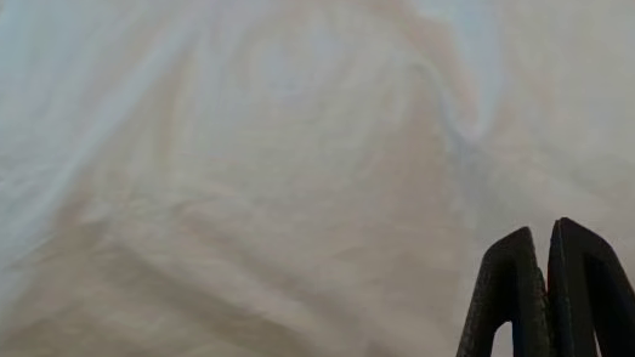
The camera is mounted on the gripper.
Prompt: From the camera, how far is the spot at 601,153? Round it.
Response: 38cm.

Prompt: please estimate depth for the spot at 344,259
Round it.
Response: 42cm.

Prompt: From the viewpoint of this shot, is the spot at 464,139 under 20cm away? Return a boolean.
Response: False

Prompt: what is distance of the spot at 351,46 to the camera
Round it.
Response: 45cm.

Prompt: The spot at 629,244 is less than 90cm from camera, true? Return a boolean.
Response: True

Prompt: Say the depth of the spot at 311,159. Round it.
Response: 43cm.

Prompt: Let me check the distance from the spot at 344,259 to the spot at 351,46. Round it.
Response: 12cm.

